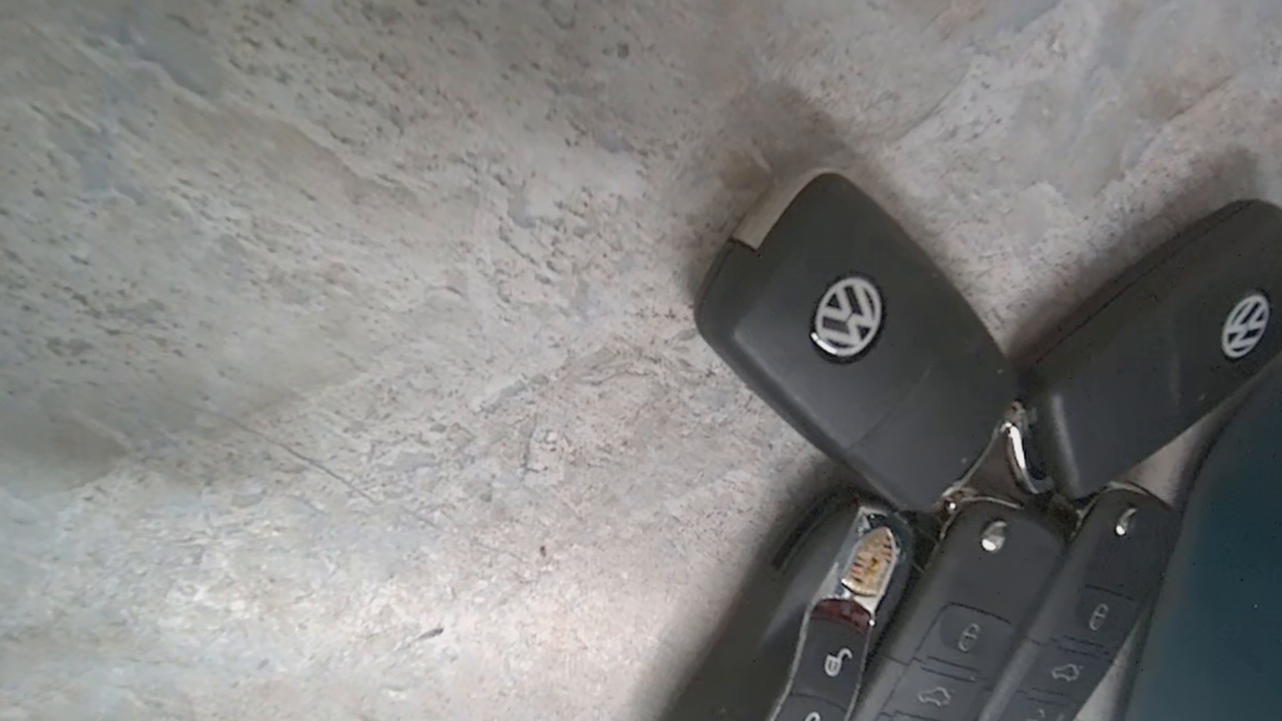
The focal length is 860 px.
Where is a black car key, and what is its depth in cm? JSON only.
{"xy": [833, 314], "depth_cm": 13.4}
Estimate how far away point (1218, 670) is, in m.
0.192
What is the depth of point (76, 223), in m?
0.109
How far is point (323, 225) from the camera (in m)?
0.119
